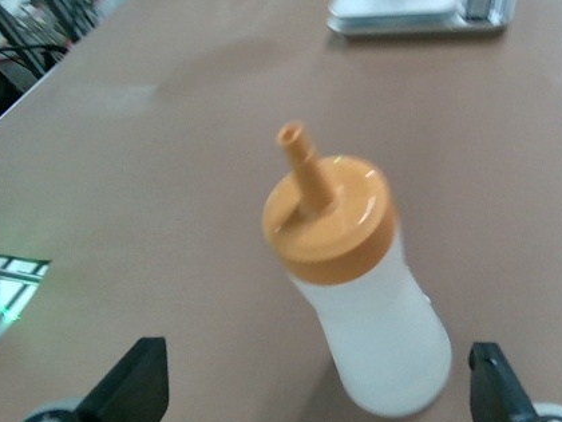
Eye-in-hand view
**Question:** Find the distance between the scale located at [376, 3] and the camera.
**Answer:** I'd say 57.6 cm.

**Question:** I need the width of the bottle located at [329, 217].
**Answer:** The bottle located at [329, 217]: about 4.7 cm.

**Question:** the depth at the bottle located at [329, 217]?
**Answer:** Close to 19.9 cm.

